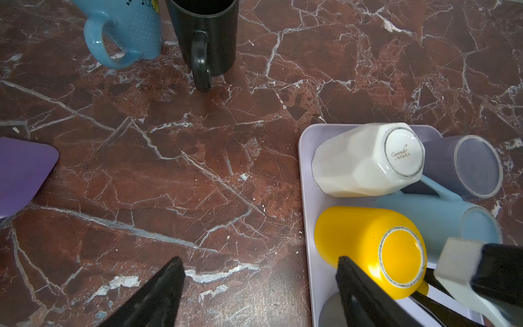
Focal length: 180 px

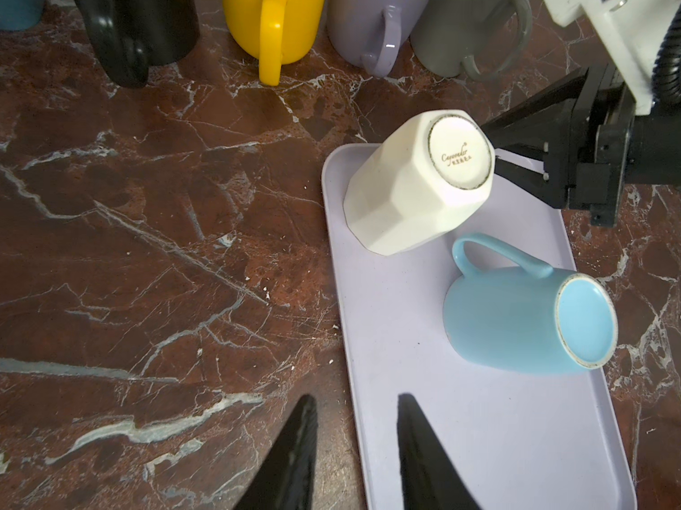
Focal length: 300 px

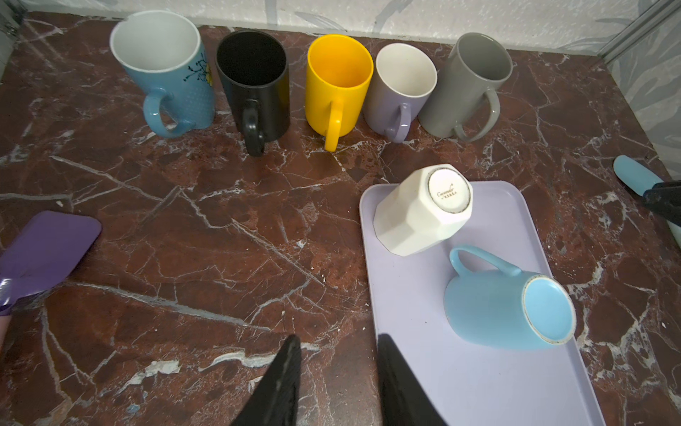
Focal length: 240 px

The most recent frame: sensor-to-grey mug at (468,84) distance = 30.9 centimetres.
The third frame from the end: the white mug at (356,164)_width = 7.4 centimetres.
